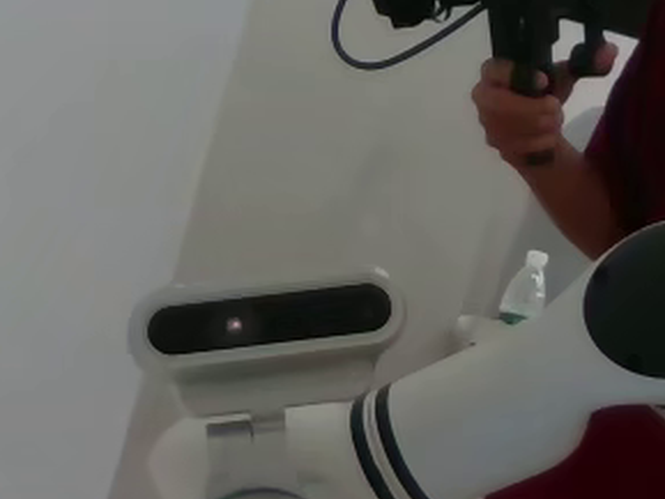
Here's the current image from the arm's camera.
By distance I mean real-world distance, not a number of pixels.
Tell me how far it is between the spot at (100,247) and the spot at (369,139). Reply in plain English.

Measured in 3D, the distance from the spot at (100,247) to the spot at (369,139) is 0.861 m.

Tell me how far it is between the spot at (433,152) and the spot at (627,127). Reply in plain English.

Measured in 3D, the distance from the spot at (433,152) to the spot at (627,127) is 0.565 m.

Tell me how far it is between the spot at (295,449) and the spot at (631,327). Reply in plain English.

Measured in 3D, the distance from the spot at (295,449) to the spot at (631,327) is 0.153 m.

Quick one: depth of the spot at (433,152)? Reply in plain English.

Measured from the camera, the spot at (433,152) is 1.735 m away.

